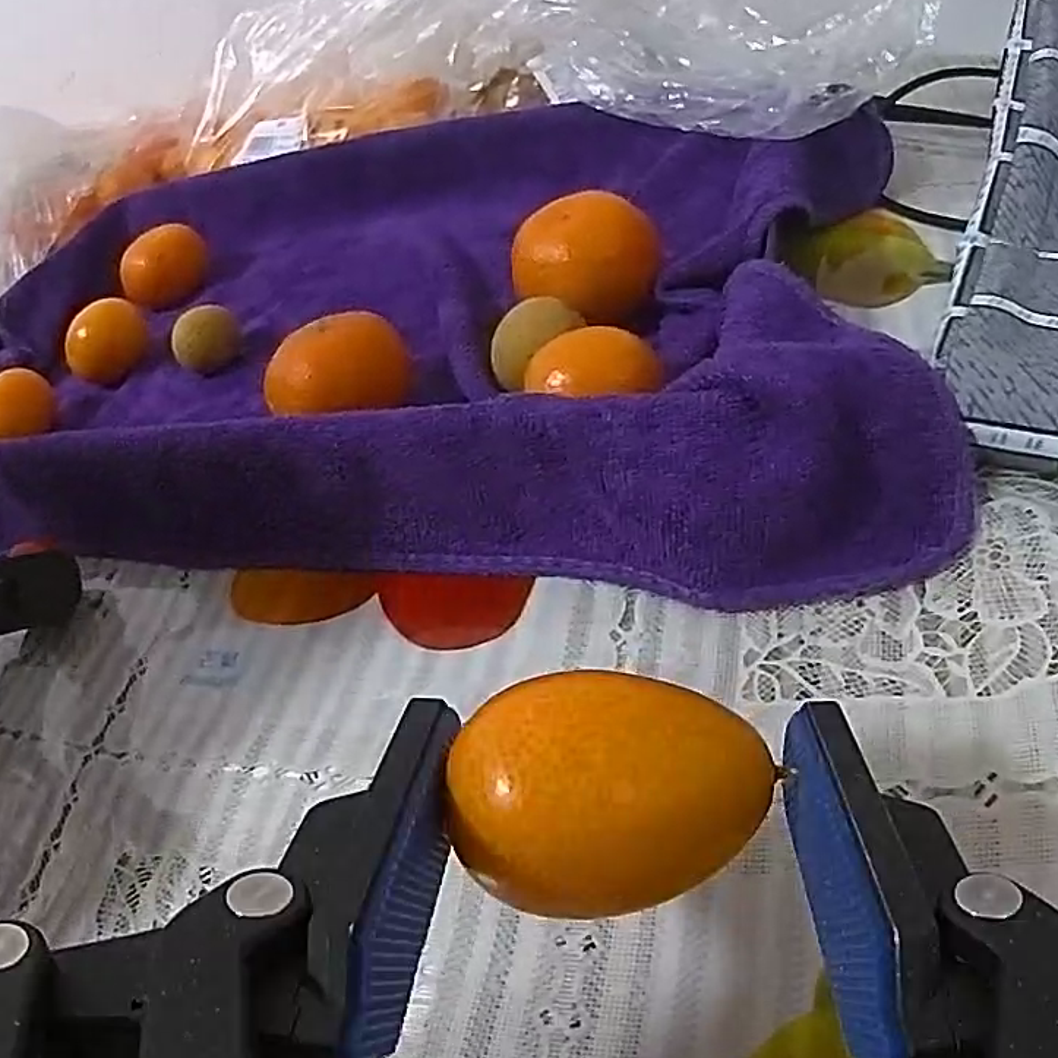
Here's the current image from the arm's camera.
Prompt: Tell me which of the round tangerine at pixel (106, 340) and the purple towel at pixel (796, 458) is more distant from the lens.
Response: The round tangerine.

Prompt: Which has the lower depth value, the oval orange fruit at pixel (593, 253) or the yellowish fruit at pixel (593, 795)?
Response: The yellowish fruit.

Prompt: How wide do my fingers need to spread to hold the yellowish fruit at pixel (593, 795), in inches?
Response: 1.5 in.

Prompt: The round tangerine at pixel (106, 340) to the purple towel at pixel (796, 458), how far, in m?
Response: 0.263 m.

